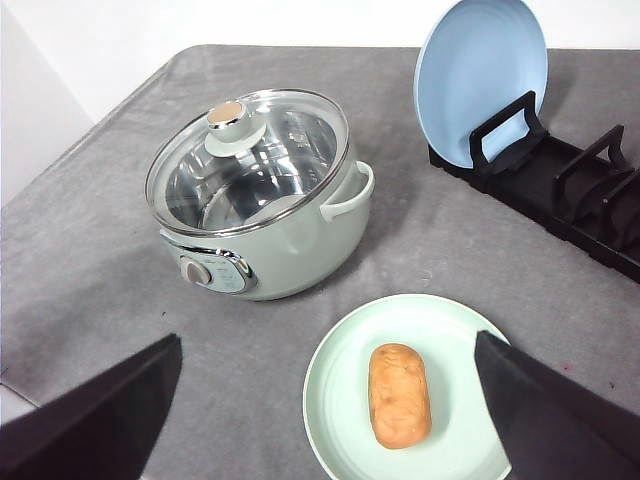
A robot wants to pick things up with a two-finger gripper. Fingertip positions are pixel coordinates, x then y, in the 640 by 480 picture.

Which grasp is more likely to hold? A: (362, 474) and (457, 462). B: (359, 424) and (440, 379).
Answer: B

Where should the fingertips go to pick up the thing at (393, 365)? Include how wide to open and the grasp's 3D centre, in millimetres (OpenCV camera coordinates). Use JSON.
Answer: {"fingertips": [[360, 397], [442, 397]], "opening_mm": 73, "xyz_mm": [64, 142, 406]}

